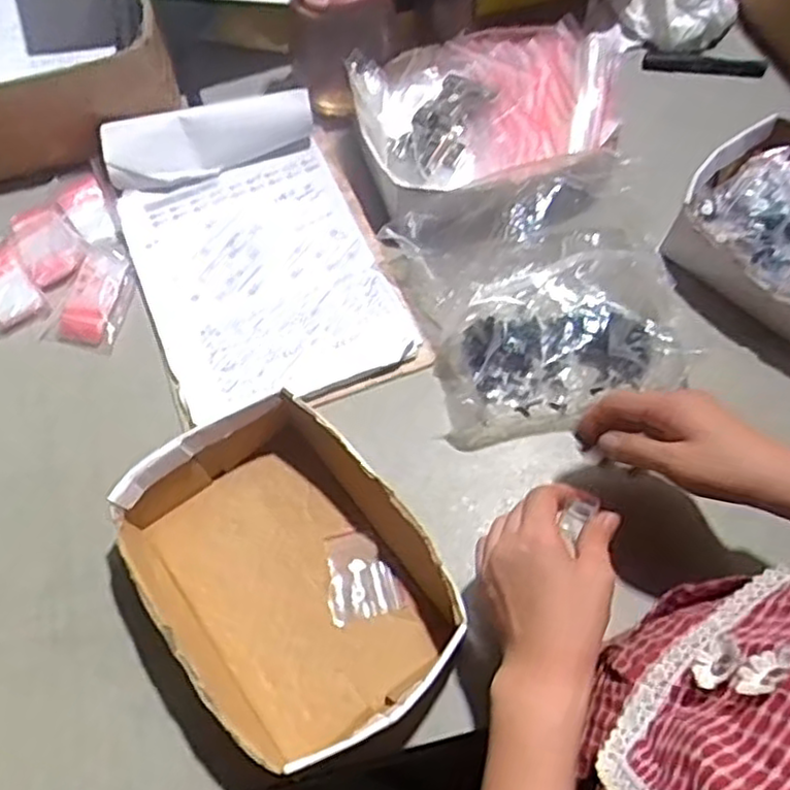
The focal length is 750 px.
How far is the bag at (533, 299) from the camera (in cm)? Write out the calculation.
Edges: (486, 180), (571, 428)
Actual size ≈ 22.5 cm
Size in pixels = √((571 - 486)² + (428 - 180)²) = 262 px
Depth = focal length · actual size / size in pixels = 750 · 22.5 / 262 = 64.4 cm
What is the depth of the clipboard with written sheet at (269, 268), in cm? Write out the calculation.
Edges: (241, 166), (317, 398)
Actual size ≈ 22.7 cm
Size in pixels = √((317 - 241)² + (398 - 166)²) = 244 px
Depth = focal length · actual size / size in pixels = 750 · 22.7 / 244 = 69.8 cm
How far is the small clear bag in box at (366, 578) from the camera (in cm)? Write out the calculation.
Edges: (348, 531), (373, 618)
Actual size ≈ 7.1 cm
Size in pixels = √((373 - 348)² + (618 - 531)²) = 91 px
Depth = focal length · actual size / size in pixels = 750 · 7.1 / 91 = 58.5 cm
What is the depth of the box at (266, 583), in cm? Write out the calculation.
Edges: (173, 439), (368, 757)
Actual size ≈ 27.6 cm
Size in pixels = √((368 - 173)² + (757 - 439)²) = 373 px
Depth = focal length · actual size / size in pixels = 750 · 27.6 / 373 = 55.5 cm
